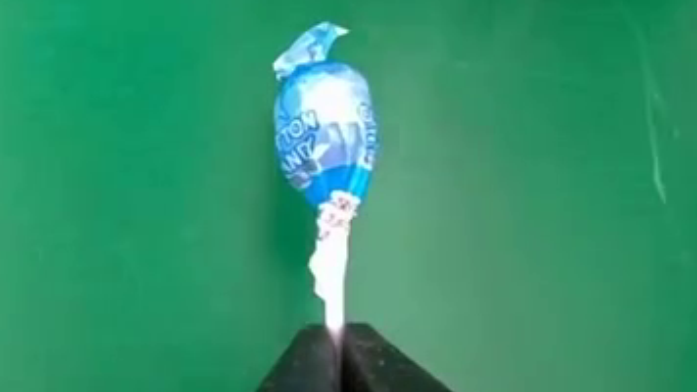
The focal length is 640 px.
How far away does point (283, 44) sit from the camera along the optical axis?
161 millimetres

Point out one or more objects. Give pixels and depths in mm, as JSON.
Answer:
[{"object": "blue lollipop", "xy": [321, 128], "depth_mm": 108}]

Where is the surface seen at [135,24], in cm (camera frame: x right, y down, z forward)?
(-5.3, -4.2, 15.7)

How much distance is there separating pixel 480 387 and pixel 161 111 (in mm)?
96

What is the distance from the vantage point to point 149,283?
0.444 ft

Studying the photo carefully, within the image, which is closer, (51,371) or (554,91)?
(51,371)

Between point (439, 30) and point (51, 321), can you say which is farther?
point (439, 30)

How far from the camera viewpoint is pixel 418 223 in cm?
15.0

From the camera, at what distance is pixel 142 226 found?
139mm

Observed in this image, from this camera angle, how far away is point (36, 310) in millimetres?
129

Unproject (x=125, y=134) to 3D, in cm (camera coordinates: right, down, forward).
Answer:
(-5.2, -1.5, 14.7)

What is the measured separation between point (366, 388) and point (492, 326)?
0.226 ft

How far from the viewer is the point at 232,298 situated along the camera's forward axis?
0.137 m

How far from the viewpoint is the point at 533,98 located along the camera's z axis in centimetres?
16.6

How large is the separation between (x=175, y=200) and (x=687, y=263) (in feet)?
0.392

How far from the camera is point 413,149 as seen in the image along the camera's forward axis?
0.156 metres

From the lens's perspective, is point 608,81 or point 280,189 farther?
point 608,81

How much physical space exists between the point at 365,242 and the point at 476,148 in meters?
0.037
